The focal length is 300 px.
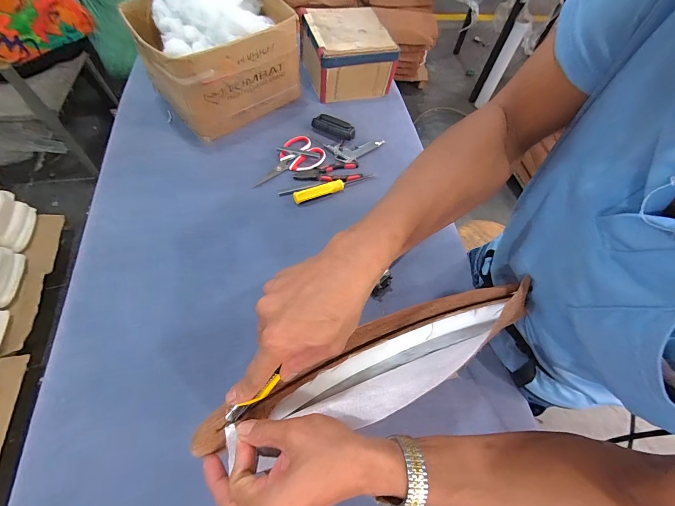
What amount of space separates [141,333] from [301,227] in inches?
13.36

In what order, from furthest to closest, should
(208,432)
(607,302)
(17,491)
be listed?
1. (17,491)
2. (208,432)
3. (607,302)

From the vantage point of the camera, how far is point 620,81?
7.96 inches

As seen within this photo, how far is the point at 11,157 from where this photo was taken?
1.52 meters

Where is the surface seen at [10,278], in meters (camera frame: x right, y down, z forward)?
(-1.239, 0.097, 1.146)

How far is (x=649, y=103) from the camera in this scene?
0.604ft

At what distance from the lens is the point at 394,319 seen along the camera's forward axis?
0.35 meters

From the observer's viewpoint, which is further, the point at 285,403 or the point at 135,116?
the point at 135,116

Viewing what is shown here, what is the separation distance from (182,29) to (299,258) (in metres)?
0.53

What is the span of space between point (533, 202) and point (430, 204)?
12.8cm

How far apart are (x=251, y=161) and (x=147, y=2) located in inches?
15.41

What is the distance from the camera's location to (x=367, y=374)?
12.72 inches

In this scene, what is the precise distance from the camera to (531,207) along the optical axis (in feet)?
1.03

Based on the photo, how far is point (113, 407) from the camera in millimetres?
455

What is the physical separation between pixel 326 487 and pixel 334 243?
188 mm

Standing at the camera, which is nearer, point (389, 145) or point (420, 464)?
point (420, 464)

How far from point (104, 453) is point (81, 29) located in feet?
5.78

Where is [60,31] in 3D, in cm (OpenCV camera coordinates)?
(-117.4, -93.8, 128.0)

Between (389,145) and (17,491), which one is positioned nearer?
(17,491)

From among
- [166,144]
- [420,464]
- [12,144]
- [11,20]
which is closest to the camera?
[420,464]

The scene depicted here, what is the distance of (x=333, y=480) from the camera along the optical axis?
0.756 ft

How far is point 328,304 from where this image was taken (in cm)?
22.5

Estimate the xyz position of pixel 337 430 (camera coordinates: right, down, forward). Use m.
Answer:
(0.000, 0.150, 0.254)
